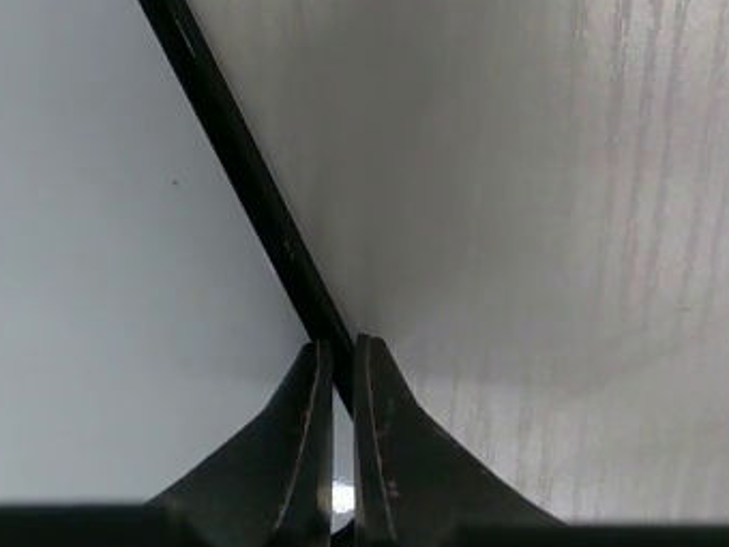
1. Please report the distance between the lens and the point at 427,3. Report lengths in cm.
12.0 centimetres
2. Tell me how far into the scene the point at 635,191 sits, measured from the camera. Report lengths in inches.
5.1 inches
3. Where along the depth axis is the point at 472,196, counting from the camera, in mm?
132 millimetres
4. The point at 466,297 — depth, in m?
0.140 metres
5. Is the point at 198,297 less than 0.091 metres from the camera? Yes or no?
No
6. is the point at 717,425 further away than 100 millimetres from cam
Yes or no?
Yes
